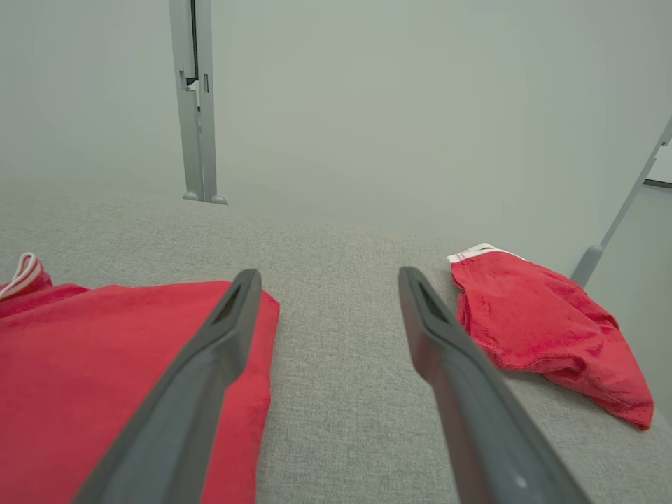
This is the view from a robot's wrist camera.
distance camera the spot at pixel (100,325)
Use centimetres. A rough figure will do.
23 cm
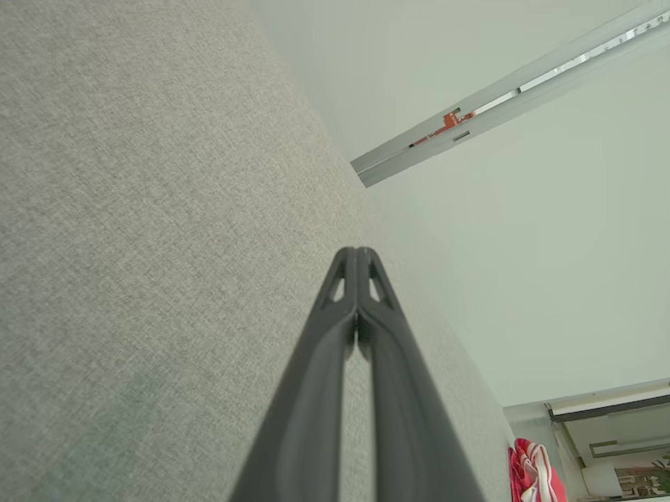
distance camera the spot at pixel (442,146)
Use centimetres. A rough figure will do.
71 cm
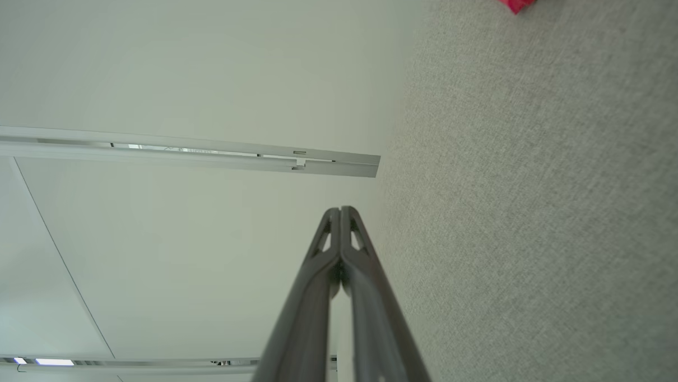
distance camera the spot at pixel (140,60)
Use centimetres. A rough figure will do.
61 cm
